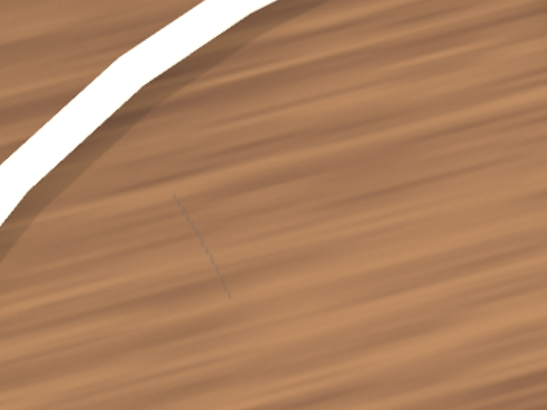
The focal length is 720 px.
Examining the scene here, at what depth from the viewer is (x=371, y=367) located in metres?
0.135

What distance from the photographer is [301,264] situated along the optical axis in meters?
0.141

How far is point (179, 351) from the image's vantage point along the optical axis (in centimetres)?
14.2

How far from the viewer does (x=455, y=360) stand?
0.132m

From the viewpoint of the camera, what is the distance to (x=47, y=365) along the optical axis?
0.479 feet

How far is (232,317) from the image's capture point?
0.141 metres

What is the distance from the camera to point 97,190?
151 millimetres
